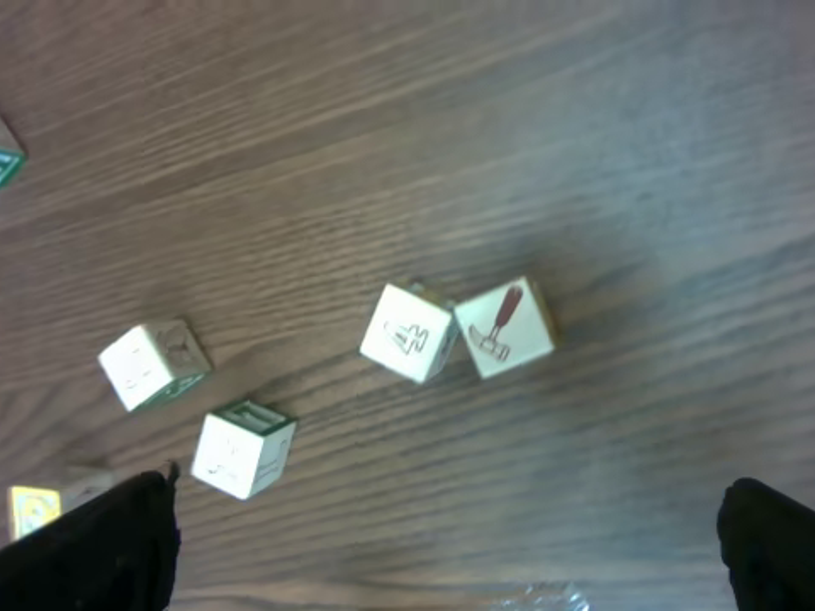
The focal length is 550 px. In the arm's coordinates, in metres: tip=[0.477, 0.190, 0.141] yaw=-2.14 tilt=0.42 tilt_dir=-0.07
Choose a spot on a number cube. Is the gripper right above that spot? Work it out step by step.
Number cube: at (411, 331)
Where the gripper would land: (534, 365)
Gap right in the picture ≈ -0.045 m
Gap up in the picture ≈ 0.016 m
Picture right, in the arm's axes = (cos(yaw), sin(yaw)) = (cos(-2.14), sin(-2.14)) = (-0.539, -0.842)
Picture up, in the arm's axes = (-sin(yaw), cos(yaw)) = (0.842, -0.539)
Move = gap right × picture right + gap up × picture up = -0.045 × (-0.539, -0.842) + 0.016 × (0.842, -0.539) = (0.038, 0.029) m
Goal = tip + move = (0.477, 0.190) + (0.038, 0.029) = (0.515, 0.219) m
Distance to move = √(0.038² + 0.029²) = 0.048 m
Lined up (within 0.02 m)? 0.048 ≥ 0.02, so no
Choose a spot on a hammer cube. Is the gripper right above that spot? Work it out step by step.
Hammer cube: at (503, 323)
Where the gripper would land: (534, 365)
Gap right in the picture ≈ -0.008 m
Gap up in the picture ≈ 0.021 m
Picture right, in the arm's axes = (cos(yaw), sin(yaw)) = (cos(-2.14), sin(-2.14)) = (-0.539, -0.842)
Picture up, in the arm's axes = (-sin(yaw), cos(yaw)) = (0.842, -0.539)
Move = gap right × picture right + gap up × picture up = -0.008 × (-0.539, -0.842) + 0.021 × (0.842, -0.539) = (0.022, -0.005) m
Goal = tip + move = (0.477, 0.190) + (0.022, -0.005) = (0.499, 0.185) m
Distance to move = √(0.022² + (-0.005)²) = 0.023 m
Lined up (within 0.02 m)? 0.023 ≥ 0.02, so no
